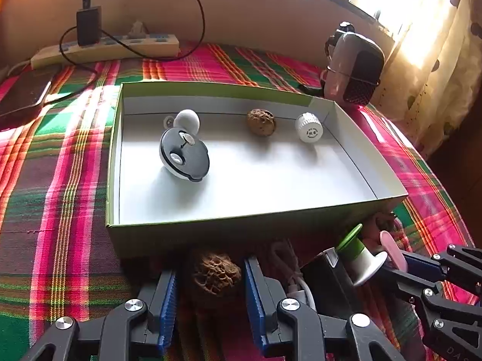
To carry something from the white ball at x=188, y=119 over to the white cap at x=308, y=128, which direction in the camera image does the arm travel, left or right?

Right

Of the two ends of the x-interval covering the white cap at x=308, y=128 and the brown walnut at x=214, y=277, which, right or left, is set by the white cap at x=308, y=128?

Right

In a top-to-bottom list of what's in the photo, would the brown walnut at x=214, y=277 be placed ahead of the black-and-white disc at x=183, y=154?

No

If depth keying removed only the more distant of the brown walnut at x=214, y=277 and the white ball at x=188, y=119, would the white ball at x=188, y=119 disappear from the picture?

Yes

